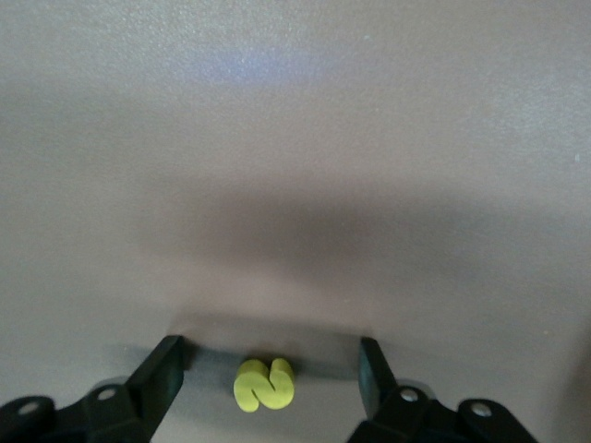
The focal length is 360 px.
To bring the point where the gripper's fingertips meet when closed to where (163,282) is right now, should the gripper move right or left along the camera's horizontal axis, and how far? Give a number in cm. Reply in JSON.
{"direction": "left", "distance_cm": 4.2}

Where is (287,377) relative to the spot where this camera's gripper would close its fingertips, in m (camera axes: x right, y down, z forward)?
(0.007, 0.002, -0.021)

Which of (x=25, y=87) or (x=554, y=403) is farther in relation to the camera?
(x=554, y=403)

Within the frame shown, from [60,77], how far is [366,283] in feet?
0.431

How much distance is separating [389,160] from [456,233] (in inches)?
1.54

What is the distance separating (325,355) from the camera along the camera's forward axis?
0.149 meters

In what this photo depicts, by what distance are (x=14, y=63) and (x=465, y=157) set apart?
15.8 cm

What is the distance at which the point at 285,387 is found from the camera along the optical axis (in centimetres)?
14.3

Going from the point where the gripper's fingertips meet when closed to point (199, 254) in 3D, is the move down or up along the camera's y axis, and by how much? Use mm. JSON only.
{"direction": "up", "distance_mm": 48}

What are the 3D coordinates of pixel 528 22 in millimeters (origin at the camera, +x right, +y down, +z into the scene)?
(76, -66, 117)

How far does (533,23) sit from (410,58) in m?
0.041

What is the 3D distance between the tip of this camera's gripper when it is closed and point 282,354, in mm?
17

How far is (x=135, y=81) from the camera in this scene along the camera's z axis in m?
0.120

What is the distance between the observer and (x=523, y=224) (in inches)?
5.30

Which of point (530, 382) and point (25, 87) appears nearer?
point (25, 87)

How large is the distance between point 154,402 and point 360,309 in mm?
82

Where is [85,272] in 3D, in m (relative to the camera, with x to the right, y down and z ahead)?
(-0.083, 0.019, 0.138)

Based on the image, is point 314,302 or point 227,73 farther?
point 314,302

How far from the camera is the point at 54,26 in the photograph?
0.380 ft

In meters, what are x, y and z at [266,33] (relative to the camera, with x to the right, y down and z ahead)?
(-0.010, -0.063, 0.117)

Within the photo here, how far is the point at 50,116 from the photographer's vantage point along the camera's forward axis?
0.123 meters

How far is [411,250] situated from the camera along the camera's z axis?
137mm

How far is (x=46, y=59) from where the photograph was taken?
11.8 centimetres

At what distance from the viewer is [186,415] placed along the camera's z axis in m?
0.156

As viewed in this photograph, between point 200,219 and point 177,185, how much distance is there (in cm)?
1.5
